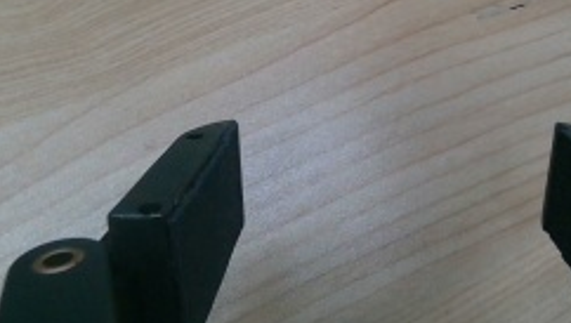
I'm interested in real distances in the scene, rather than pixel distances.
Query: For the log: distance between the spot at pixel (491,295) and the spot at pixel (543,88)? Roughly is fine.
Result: ~6 centimetres
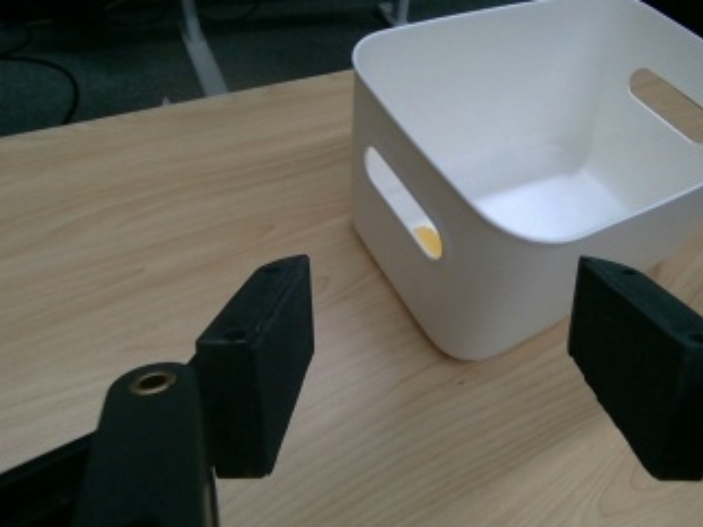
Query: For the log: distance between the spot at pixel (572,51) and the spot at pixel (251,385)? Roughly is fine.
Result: ~42 centimetres
